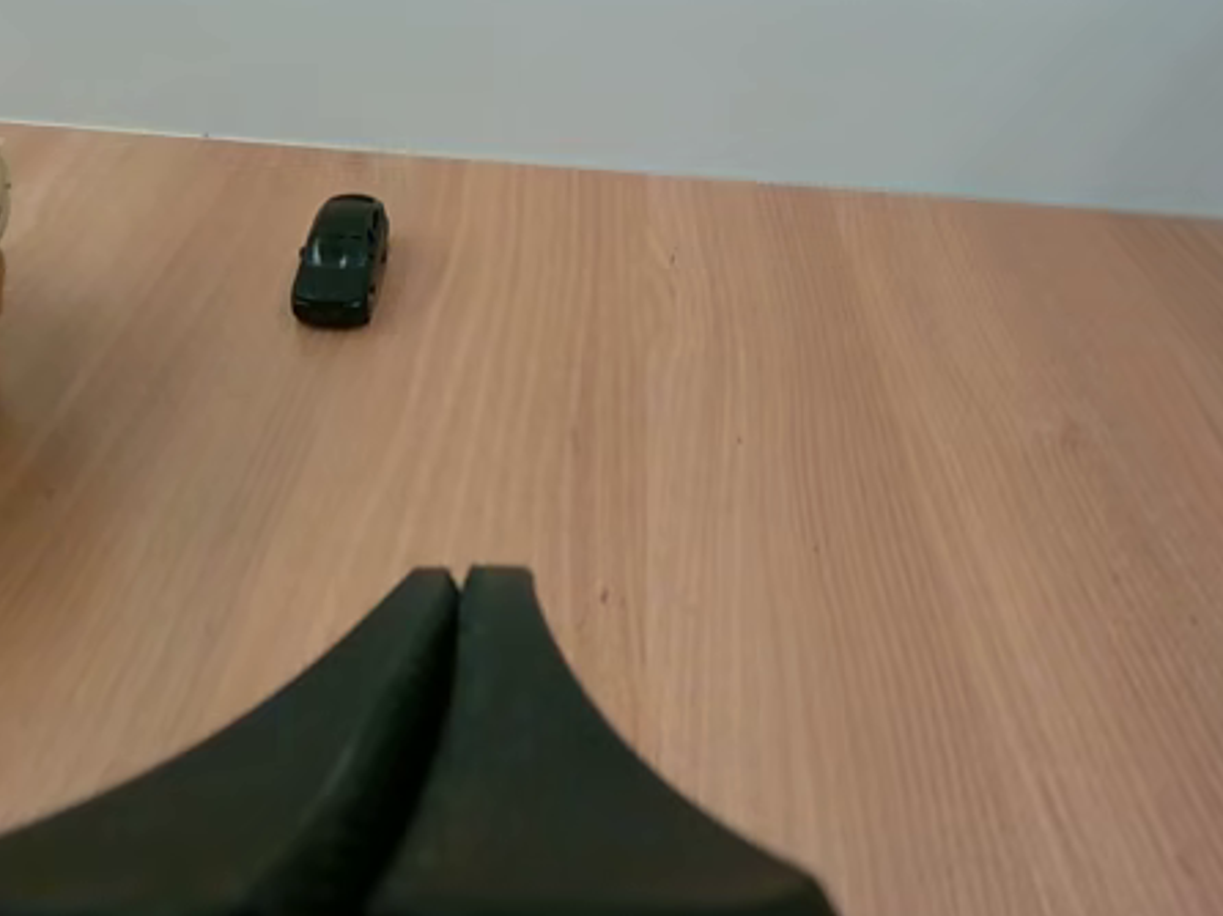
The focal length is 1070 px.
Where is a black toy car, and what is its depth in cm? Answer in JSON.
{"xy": [346, 245], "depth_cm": 38.4}
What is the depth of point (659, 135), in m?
0.48
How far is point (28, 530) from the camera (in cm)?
28.7
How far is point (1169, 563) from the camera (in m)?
0.31
